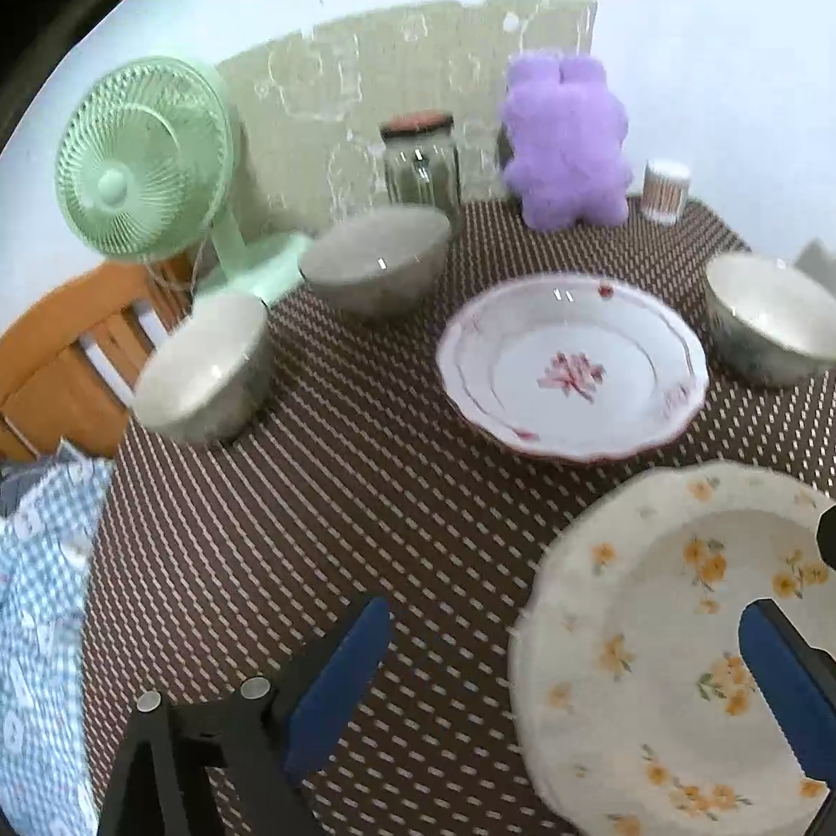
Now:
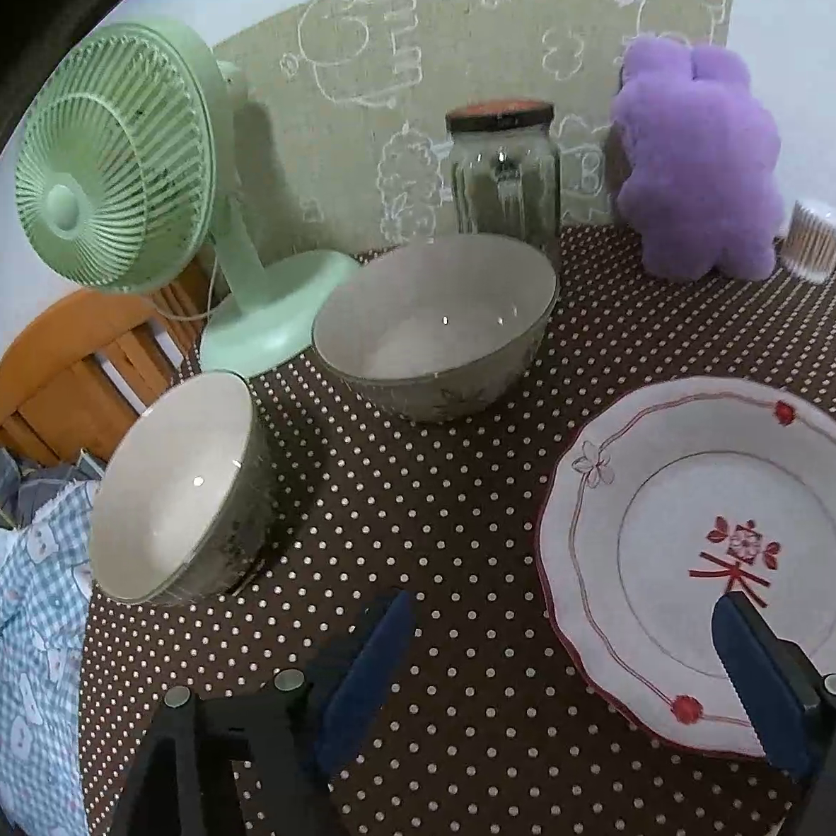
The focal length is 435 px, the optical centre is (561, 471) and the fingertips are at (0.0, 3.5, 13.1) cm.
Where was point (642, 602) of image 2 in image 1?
[503, 394]
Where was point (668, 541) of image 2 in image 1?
[524, 365]
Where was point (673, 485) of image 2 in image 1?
[528, 337]
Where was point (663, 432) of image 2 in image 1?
[519, 306]
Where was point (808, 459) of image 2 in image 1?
[626, 318]
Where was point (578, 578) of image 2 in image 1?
[460, 376]
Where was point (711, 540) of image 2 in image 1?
[552, 364]
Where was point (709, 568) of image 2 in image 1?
[551, 378]
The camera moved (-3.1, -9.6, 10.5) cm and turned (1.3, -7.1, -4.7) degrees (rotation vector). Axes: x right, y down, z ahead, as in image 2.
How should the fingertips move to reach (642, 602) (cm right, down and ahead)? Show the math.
In image 1: (503, 394)
Lens distortion: small
Corrected for the turn = (503, 394) rotated by (-1.3, 7.1, 4.7) degrees = (563, 402)
Parallax in y = 402 - 602 = -200 px
Pixels from centre = 402 - 471 = -69 px
Depth = (focal length * move down - pixels from centre * move ahead) / parallax = (435 * (-9.6) - (-69) * 10.5) / (-200) = (-4176 - (-724.5)) / (-200) = -3451.5 / (-200) = 17.3 cm
Right of the camera: about 3.4 cm
Down from the camera: about 5.4 cm
Offset = (right, down, depth) - fingertips = (3.4, 5.4, 17.3) - (0.0, 3.5, 13.1) = (3.4, 1.9, 4.2) cm
Between the fingers? no
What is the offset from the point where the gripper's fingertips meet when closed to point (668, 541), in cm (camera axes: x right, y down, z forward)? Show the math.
In image 1: (524, 365)
Lens distortion: small
Corrected for the turn = (524, 365) rotated by (-1.3, 7.1, 4.7) degrees = (586, 375)
Parallax in y = 375 - 541 = -166 px
Pixels from centre = 375 - 471 = -96 px
Depth = (focal length * move down - pixels from centre * move ahead) / parallax = (435 * (-9.6) - (-96) * 10.5) / (-166) = (-4176 - (-1008)) / (-166) = -3168 / (-166) = 19.1 cm
Right of the camera: about 4.9 cm
Down from the camera: about 3.2 cm
Offset = (right, down, depth) - fingertips = (4.9, 3.2, 19.1) - (0.0, 3.5, 13.1) = (4.9, -0.3, 6.0) cm
Between the fingers? no
